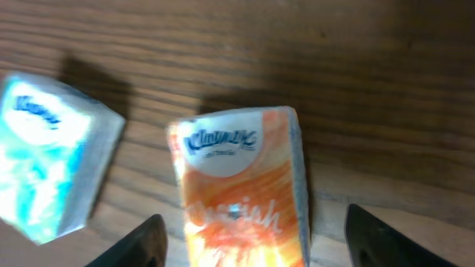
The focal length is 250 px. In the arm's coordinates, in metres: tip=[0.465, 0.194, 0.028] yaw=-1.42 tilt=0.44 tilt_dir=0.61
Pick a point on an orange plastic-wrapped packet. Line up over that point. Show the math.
Orange plastic-wrapped packet: pixel (235, 146)
Spot straight below the gripper: (250, 228)
Offset right in the picture ≈ -0.006 m
Offset up in the picture ≈ 0.032 m
Picture right, in the arm's axes = (cos(yaw), sin(yaw)) = (cos(-1.42), sin(-1.42)) = (0.150, -0.989)
Picture up, in the arm's axes = (-sin(yaw), cos(yaw)) = (0.989, 0.150)
Move = offset right · picture right + offset up · picture up = -0.006 · (0.150, -0.989) + 0.032 · (0.989, 0.150) = (0.031, 0.011) m
Target = tip + move = (0.465, 0.194) + (0.031, 0.011) = (0.496, 0.205) m
Distance to move = √(0.031² + 0.011²) = 0.033 m
Lined up to begin with (within 0.02 m)? 0.033 ≥ 0.02, so no
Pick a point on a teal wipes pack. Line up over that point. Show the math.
Teal wipes pack: pixel (61, 128)
Spot straight below the gripper: (250, 228)
Offset right in the picture ≈ -0.090 m
Offset up in the picture ≈ 0.038 m
Picture right, in the arm's axes = (cos(yaw), sin(yaw)) = (cos(-1.42), sin(-1.42)) = (0.150, -0.989)
Picture up, in the arm's axes = (-sin(yaw), cos(yaw)) = (0.989, 0.150)
Move = offset right · picture right + offset up · picture up = -0.090 · (0.150, -0.989) + 0.038 · (0.989, 0.150) = (0.024, 0.095) m
Target = tip + move = (0.465, 0.194) + (0.024, 0.095) = (0.489, 0.289) m
Distance to move = √(0.024² + 0.095²) = 0.098 m
Lined up to begin with (within 0.02 m)? 0.098 ≥ 0.02, so no
